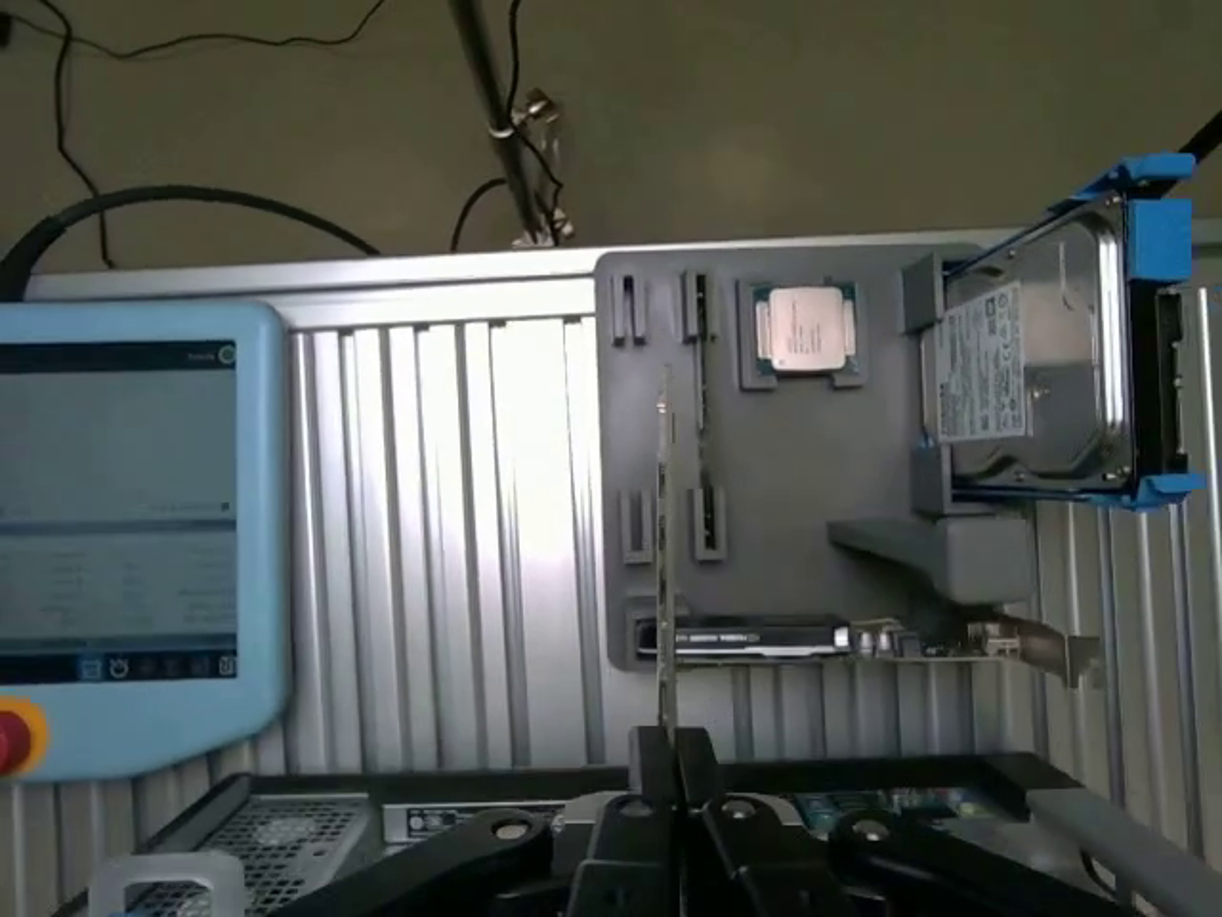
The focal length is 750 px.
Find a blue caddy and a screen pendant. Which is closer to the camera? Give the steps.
Blue caddy: at (1043, 363), depth ≈ 28.5 cm
Screen pendant: at (126, 509), depth ≈ 36.2 cm
Comparison: 28.5 < 36.2
Closer: blue caddy
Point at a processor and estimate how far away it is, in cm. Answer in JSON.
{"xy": [802, 327], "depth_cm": 38.0}
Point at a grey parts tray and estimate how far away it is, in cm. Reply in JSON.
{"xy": [781, 476], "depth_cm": 39.3}
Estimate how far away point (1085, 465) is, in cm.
26.5
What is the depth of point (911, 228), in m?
1.268
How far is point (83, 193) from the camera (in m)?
1.244
